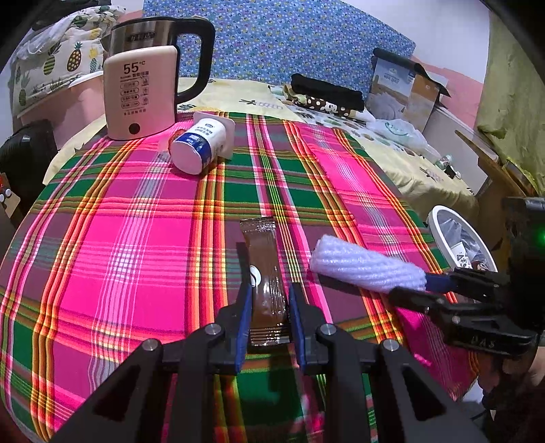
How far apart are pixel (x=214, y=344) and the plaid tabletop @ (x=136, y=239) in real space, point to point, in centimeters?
13.1 cm

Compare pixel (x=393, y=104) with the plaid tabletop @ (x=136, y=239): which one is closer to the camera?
the plaid tabletop @ (x=136, y=239)

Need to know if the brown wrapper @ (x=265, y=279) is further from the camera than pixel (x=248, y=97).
no

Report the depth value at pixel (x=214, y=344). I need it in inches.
2.8 in

